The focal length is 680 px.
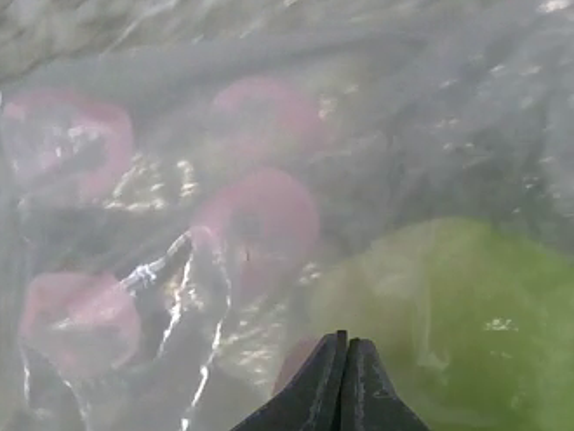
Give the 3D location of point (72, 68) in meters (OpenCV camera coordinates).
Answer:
(-0.069, -0.048, 0.239)

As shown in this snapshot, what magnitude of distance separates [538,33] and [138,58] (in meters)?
0.129

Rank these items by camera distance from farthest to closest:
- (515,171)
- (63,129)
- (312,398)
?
(63,129), (515,171), (312,398)

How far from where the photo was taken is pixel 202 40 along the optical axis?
9.05 inches

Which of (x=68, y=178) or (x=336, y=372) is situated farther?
(x=68, y=178)

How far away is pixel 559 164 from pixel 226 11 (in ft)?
0.388

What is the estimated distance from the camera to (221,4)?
227 mm

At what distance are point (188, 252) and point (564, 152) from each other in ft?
0.416

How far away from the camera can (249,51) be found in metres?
0.228

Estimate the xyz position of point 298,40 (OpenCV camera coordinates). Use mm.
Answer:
(4, -56, 225)

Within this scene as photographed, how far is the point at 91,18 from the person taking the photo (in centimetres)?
23.5

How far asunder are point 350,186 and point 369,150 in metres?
0.014

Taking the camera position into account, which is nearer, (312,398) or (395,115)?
(312,398)

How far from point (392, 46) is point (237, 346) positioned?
10.9cm

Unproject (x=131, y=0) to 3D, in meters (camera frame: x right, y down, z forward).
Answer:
(-0.049, -0.068, 0.232)

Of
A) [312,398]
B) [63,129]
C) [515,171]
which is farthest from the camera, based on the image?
[63,129]

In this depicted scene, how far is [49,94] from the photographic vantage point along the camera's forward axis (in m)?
0.241

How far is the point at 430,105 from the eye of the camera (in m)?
0.221

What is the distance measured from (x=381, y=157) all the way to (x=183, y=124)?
0.218ft

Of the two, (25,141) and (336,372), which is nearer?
(336,372)

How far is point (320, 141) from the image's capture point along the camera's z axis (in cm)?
22.8

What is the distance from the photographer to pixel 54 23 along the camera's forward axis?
0.237 metres

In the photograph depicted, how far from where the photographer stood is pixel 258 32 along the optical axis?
22.6cm
